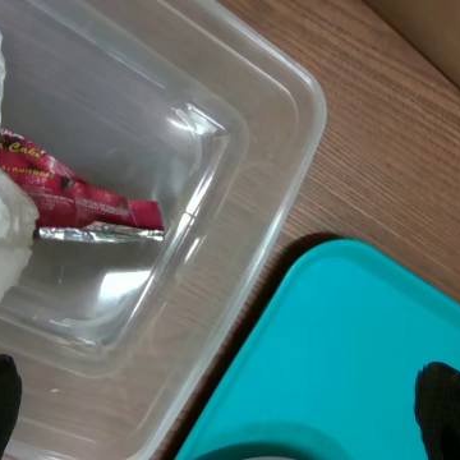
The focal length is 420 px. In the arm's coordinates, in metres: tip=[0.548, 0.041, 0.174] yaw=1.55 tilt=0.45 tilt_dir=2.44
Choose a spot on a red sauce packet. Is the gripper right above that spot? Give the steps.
Red sauce packet: at (86, 215)
Going straight down, the gripper lands at: (136, 254)
Gap right in the picture ≈ -0.030 m
Gap up in the picture ≈ 0.027 m
Picture right, in the arm's axes = (cos(yaw), sin(yaw)) = (cos(1.55), sin(1.55)) = (0.021, 1.000)
Picture up, in the arm's axes = (-sin(yaw), cos(yaw)) = (-1.000, 0.021)
Move = gap right · picture right + gap up · picture up = -0.030 · (0.021, 1.000) + 0.027 · (-1.000, 0.021) = (-0.028, -0.029) m
New position = tip + move = (0.548, 0.041) + (-0.028, -0.029) = (0.520, 0.012) m
Length of the move = √((-0.028)² + (-0.029)²) = 0.040 m
Lined up (within 0.02 m)? 0.040 ≥ 0.02, so no
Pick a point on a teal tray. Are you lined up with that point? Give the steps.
Teal tray: at (313, 398)
Going straight down, the gripper lands at: (136, 254)
Gap right in the picture ≈ 0.130 m
Gap up in the picture ≈ -0.114 m
Picture right, in the arm's axes = (cos(yaw), sin(yaw)) = (cos(1.55), sin(1.55)) = (0.021, 1.000)
Picture up, in the arm's axes = (-sin(yaw), cos(yaw)) = (-1.000, 0.021)
Move = gap right · picture right + gap up · picture up = 0.130 · (0.021, 1.000) + (-0.114) · (-1.000, 0.021) = (0.117, 0.128) m
New position = tip + move = (0.548, 0.041) + (0.117, 0.128) = (0.665, 0.169) m
Length of the move = √(0.117² + 0.128²) = 0.173 m
Lined up (within 0.02 m)? 0.173 ≥ 0.02, so no
